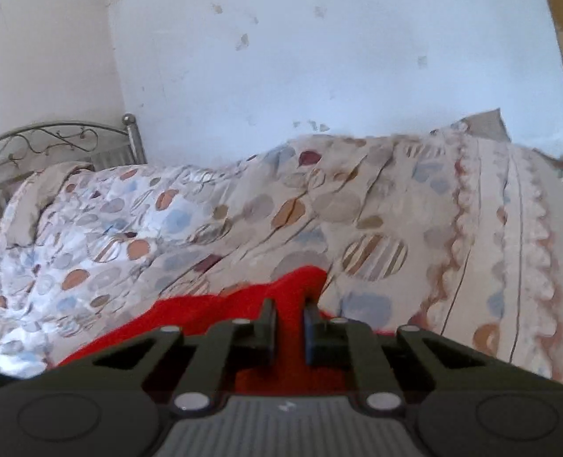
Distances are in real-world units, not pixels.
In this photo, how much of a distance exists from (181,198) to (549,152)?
1334mm

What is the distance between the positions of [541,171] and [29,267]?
1.228 m

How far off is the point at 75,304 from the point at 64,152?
1.439 metres

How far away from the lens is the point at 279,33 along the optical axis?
1.294 m

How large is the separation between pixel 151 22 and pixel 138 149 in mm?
817

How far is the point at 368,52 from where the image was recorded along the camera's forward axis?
116.7 centimetres

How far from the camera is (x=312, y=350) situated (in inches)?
3.59

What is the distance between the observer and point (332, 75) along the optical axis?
50.15 inches

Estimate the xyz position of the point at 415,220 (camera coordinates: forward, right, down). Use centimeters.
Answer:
(40.4, 17.5, -1.0)

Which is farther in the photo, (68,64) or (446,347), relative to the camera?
(68,64)

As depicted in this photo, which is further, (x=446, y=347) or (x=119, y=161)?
(x=119, y=161)

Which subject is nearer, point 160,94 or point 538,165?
point 538,165

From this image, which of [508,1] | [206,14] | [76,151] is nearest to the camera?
[508,1]

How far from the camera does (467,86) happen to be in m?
1.035

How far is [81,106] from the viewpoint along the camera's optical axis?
158.1 cm

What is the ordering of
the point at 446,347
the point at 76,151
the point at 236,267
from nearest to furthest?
the point at 446,347 < the point at 236,267 < the point at 76,151

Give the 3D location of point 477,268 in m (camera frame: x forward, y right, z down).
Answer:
(0.281, 0.194, 0.040)

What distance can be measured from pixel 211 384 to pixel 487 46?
139.4cm

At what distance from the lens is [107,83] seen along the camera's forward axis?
1735 mm

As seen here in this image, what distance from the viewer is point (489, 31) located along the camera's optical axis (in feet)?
2.947

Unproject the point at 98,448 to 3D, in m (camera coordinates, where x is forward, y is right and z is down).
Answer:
(0.039, -0.031, 0.037)

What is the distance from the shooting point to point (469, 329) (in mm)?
219

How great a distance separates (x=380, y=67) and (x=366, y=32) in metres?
0.161
